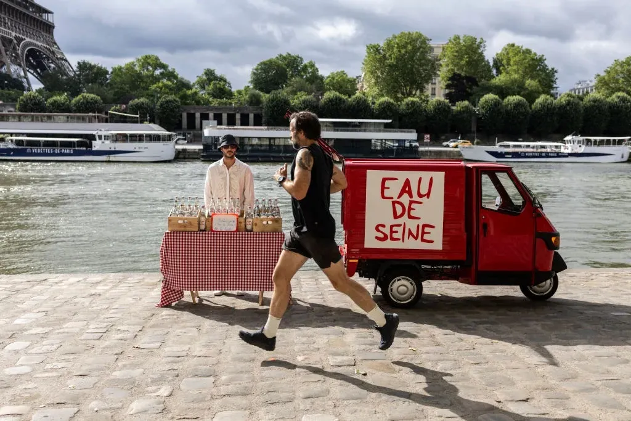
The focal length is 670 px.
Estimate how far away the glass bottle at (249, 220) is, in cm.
674.2
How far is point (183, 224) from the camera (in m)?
6.684
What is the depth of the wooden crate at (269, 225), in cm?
670.7
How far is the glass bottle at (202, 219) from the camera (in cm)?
673.0
